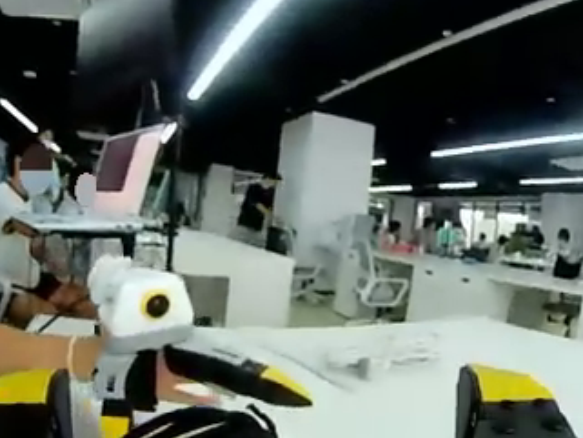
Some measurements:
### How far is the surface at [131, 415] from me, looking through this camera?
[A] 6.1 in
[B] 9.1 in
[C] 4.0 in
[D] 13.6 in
B

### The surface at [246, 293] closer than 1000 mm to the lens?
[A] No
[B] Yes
A

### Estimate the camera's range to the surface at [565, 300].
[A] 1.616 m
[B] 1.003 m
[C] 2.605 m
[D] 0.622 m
C

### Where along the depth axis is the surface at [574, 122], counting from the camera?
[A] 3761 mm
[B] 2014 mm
A

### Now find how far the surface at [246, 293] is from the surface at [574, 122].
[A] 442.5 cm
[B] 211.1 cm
A

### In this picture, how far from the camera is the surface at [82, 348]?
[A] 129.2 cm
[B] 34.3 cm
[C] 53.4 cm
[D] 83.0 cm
B

